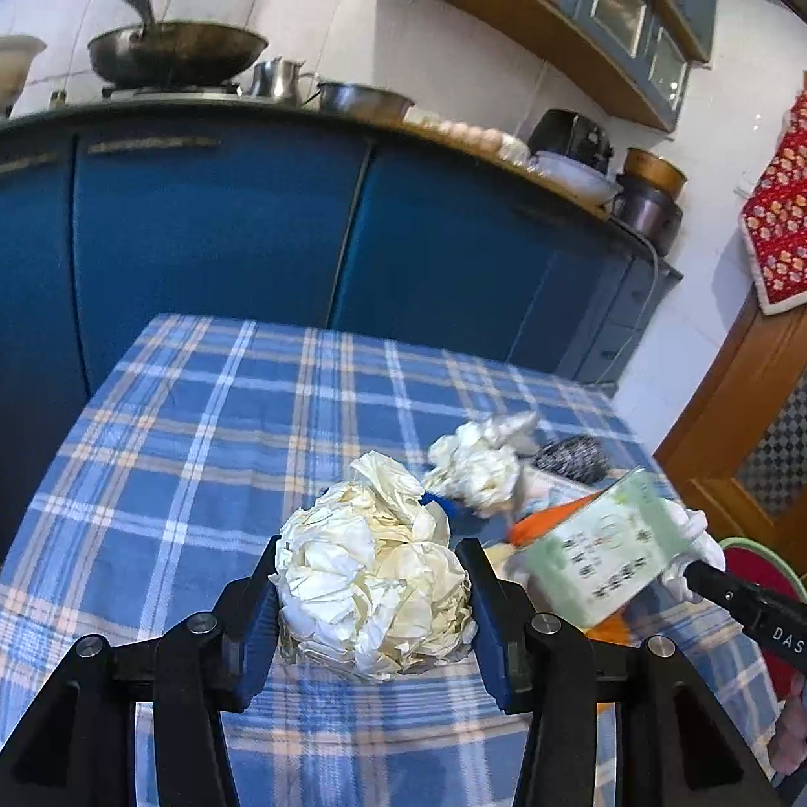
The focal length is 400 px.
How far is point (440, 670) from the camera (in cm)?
17.5
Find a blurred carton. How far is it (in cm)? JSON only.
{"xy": [602, 557], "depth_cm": 18.4}
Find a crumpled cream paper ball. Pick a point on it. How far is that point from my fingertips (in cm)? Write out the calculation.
Where the fingertips would meet: at (378, 546), depth ≈ 13.1 cm
Crumpled cream paper ball: at (382, 602), depth ≈ 8.6 cm
Forward = object depth - fingertip depth = 8.6 - 13.1 = -4.5 cm
Right of the fingertips ≈ 0.1 cm
Down from the fingertips ≈ 0.2 cm
Total distance = sqrt(forward^2 + right^2 + down^2) = sqrt((-4.5)^2 + 0.1^2 + 0.2^2) = 4.5 cm
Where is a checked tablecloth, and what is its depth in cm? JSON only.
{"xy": [181, 453], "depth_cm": 24.1}
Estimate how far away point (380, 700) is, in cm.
15.8
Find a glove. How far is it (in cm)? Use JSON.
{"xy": [689, 525], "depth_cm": 18.4}
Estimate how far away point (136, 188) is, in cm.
33.0
